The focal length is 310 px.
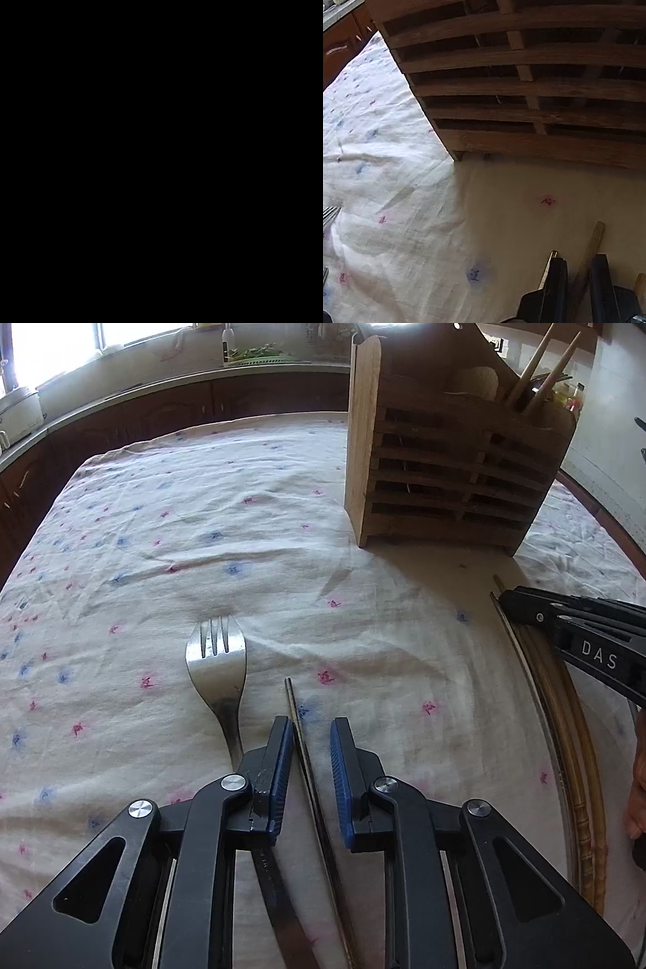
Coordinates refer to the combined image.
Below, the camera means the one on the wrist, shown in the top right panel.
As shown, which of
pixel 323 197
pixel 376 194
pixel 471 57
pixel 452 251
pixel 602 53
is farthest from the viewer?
pixel 323 197

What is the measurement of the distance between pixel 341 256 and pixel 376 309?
0.05 meters

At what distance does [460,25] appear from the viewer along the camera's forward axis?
0.375 feet

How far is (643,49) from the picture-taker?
0.284 feet

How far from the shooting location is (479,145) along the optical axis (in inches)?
6.67

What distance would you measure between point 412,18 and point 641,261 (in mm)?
143

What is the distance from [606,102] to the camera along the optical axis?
11.3cm

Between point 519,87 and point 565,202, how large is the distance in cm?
5.9

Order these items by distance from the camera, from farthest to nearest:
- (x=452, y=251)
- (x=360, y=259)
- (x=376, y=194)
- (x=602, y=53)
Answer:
(x=376, y=194), (x=360, y=259), (x=452, y=251), (x=602, y=53)

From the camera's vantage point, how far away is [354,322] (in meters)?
0.14

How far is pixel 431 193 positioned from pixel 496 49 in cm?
9.5

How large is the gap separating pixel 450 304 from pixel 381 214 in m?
0.08

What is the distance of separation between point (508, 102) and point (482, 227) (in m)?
0.06

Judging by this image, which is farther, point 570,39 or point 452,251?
point 452,251

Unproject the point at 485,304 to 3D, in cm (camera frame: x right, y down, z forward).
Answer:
(-0.2, 6.1, 12.2)

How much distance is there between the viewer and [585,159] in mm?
142

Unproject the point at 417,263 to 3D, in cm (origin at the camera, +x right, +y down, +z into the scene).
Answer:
(-3.7, 5.0, 15.0)

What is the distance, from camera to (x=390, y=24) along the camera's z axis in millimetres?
129

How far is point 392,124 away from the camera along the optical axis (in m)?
0.25

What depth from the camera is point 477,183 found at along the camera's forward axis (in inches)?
6.74

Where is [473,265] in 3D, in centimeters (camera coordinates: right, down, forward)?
(-0.7, 4.8, 13.7)

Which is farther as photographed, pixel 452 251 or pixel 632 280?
pixel 452 251

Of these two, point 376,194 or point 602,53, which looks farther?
point 376,194
